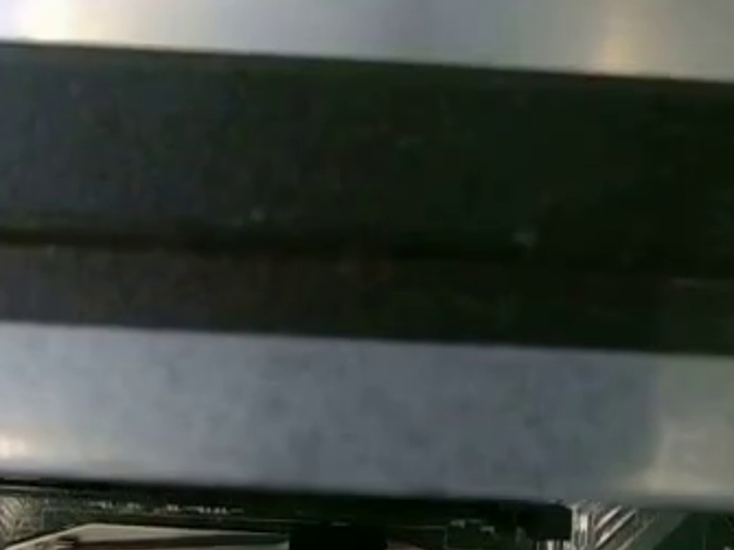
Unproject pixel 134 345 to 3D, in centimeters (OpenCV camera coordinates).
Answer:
(-1.0, 0.3, 3.7)

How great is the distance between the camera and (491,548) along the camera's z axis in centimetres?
19.1

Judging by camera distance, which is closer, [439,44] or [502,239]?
[502,239]

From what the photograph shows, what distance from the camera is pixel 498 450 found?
39 millimetres

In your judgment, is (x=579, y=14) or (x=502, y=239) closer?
(x=502, y=239)

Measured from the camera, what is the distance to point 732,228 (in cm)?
3.8

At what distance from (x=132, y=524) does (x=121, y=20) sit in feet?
0.394

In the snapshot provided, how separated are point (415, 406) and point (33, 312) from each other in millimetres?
17

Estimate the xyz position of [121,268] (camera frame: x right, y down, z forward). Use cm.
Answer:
(-1.1, 0.0, 3.7)

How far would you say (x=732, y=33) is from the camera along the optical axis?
22.6 cm

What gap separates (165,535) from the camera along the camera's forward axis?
181mm

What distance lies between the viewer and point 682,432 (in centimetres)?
4.0

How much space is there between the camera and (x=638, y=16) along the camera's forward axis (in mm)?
224

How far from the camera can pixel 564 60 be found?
223 mm

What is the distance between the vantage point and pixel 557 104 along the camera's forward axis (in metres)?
0.037

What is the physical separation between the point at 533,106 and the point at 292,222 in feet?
0.037

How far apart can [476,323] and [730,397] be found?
0.012 m

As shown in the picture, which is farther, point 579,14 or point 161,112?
point 579,14

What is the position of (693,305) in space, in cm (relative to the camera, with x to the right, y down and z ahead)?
(1.4, 0.1, 4.0)
